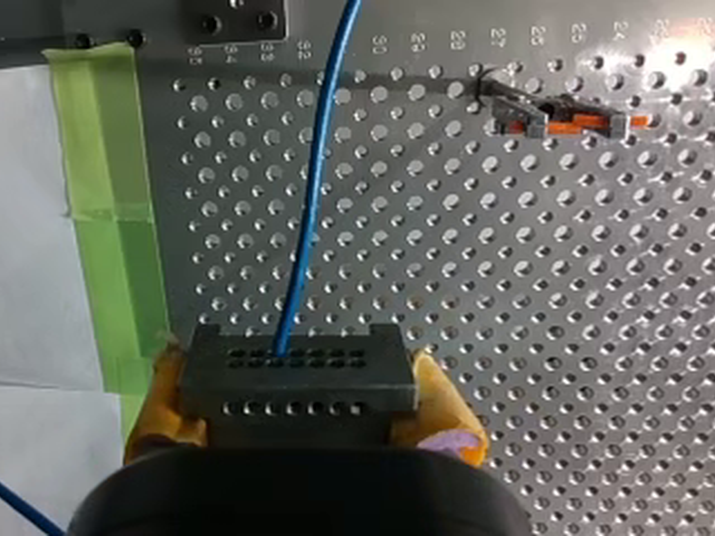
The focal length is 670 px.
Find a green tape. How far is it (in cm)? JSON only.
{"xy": [94, 85], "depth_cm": 38.0}
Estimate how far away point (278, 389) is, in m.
0.118
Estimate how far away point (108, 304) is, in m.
0.426
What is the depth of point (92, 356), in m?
0.440
